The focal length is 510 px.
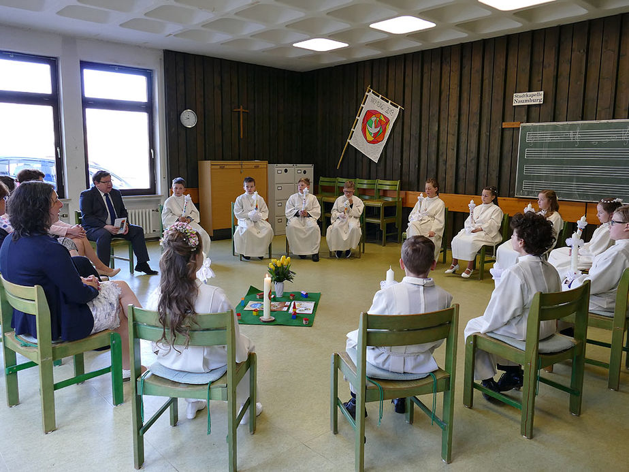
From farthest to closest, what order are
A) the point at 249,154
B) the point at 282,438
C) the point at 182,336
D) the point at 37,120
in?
1. the point at 249,154
2. the point at 37,120
3. the point at 282,438
4. the point at 182,336

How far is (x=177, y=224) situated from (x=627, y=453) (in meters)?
2.46

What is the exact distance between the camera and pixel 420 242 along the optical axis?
2432mm

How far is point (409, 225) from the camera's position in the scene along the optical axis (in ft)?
23.5

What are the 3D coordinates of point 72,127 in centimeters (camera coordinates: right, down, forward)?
(-353, -158, 738)

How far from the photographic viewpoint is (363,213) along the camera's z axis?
7.95 m

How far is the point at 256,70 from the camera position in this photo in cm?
924

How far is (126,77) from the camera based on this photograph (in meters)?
7.97

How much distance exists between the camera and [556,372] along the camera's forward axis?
3439mm

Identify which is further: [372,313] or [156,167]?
[156,167]

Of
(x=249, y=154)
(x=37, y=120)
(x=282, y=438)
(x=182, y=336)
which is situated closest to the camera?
(x=182, y=336)

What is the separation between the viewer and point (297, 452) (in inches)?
98.0

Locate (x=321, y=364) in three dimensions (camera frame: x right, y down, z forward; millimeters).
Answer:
(50, 908, 3574)

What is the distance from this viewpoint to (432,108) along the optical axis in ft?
26.1

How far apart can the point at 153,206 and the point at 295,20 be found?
384 centimetres

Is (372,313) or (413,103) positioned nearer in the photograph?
(372,313)

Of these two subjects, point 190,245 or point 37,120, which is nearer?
point 190,245

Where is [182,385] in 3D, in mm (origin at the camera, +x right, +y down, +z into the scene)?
(-600, 678, 2295)

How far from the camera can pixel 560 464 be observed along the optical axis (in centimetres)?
239

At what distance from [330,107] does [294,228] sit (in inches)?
132

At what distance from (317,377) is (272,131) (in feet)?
23.0

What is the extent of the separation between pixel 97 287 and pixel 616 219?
3.30 metres

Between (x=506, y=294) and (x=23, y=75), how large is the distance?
7042mm
